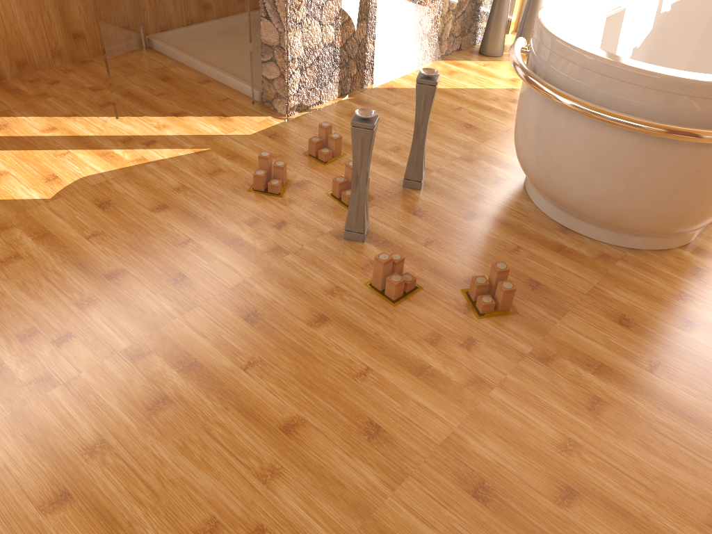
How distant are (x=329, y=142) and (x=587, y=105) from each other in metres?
1.13

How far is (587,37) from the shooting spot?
2.47m

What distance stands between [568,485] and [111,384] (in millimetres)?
1198

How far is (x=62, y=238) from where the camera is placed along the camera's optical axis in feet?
6.95

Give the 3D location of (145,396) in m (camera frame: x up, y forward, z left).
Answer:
(-0.34, 1.62, 0.55)

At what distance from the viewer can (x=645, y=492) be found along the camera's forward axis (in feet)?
4.91

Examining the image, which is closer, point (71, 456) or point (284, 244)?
point (71, 456)

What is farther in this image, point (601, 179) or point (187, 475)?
point (601, 179)

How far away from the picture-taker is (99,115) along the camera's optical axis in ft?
9.33

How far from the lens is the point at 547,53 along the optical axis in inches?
79.6

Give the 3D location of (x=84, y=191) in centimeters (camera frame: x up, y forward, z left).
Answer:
(29, 235, 103)

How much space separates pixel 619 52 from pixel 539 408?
1907mm

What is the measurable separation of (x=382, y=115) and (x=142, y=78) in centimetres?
127

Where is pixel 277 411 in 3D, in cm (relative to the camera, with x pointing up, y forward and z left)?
(-38, 161, 21)

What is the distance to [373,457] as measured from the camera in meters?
1.52

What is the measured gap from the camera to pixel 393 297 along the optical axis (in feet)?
6.46

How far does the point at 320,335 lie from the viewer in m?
1.84

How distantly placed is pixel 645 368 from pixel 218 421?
1232 millimetres

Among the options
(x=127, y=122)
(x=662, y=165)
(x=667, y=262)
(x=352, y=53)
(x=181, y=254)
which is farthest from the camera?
(x=352, y=53)

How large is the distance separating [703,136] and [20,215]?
2246mm

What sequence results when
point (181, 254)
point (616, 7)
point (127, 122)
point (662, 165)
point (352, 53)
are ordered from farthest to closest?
point (352, 53), point (127, 122), point (616, 7), point (181, 254), point (662, 165)

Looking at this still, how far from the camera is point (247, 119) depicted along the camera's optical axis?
2906 millimetres

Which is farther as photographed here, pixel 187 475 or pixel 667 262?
pixel 667 262
